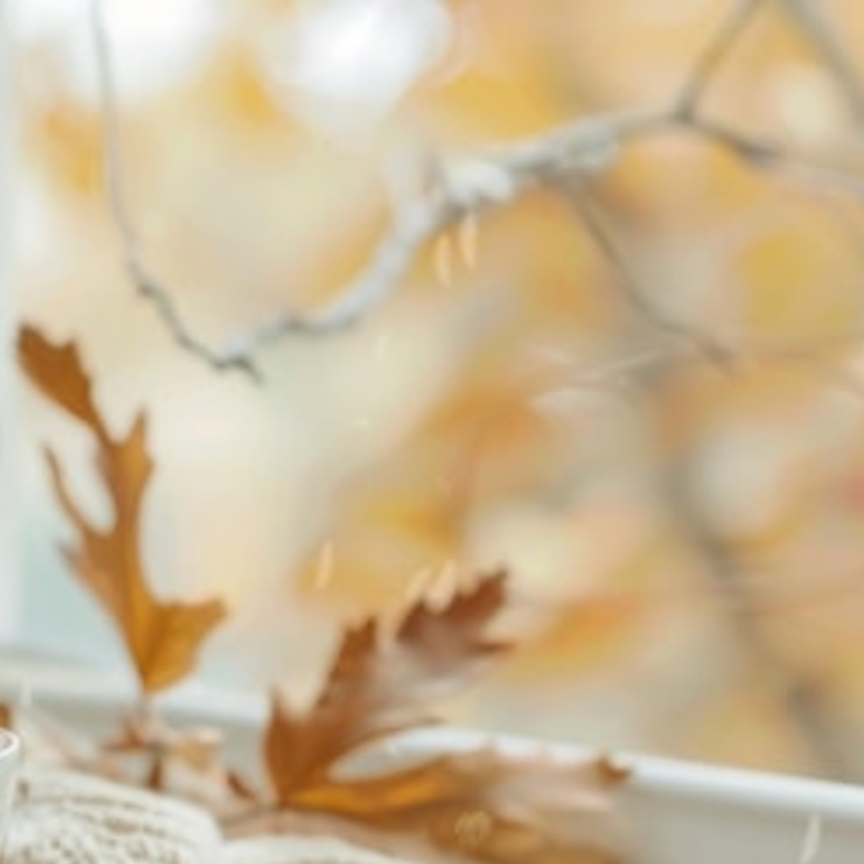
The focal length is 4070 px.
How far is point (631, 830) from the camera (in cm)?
105.6
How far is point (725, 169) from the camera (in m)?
1.08
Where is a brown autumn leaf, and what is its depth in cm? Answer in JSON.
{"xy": [120, 533], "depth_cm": 107.0}
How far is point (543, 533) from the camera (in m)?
1.12
